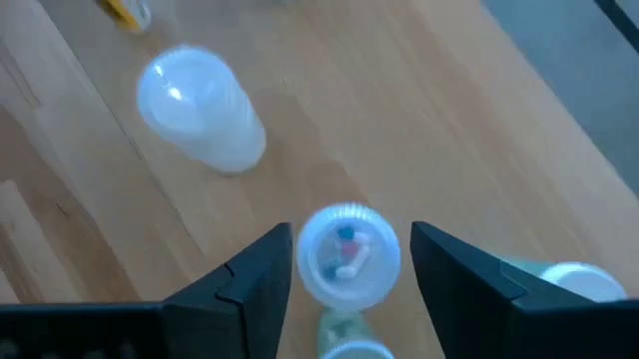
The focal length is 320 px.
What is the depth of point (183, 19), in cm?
16.4
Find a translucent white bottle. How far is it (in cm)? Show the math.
Position in the image: (205, 110)
Endpoints: (170, 141), (238, 82)
Apparent size = √((238 - 170)² + (141 - 82)²) = 90 px
Actual size ≈ 2.9 cm
Distance from the camera = focal length × actual size / apparent size = 320 × 2.9 / 90 = 10.3 cm
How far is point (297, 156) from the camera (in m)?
0.160
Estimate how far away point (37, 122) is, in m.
0.302
